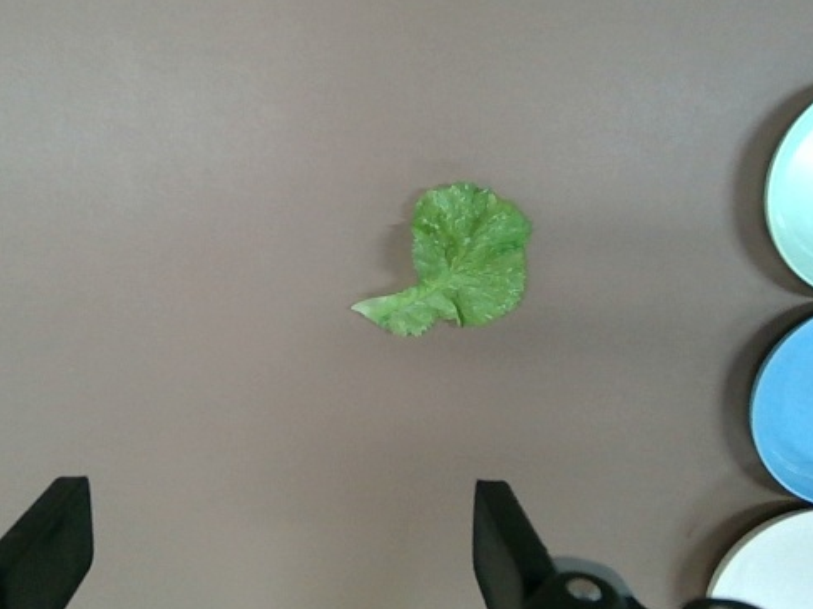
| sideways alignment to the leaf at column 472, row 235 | 14.1 cm to the right. |
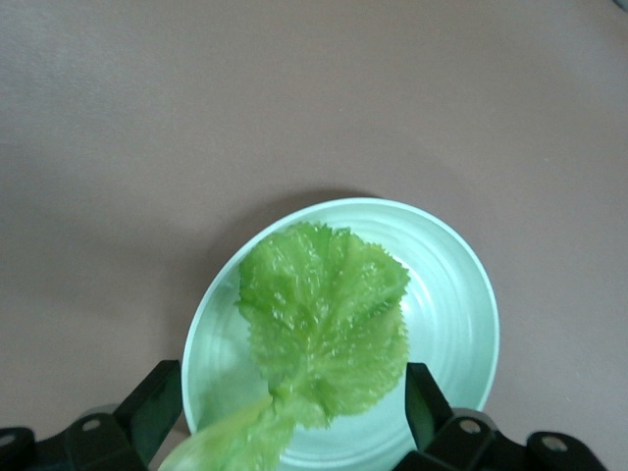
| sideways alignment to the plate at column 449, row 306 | 9.9 cm to the right. |
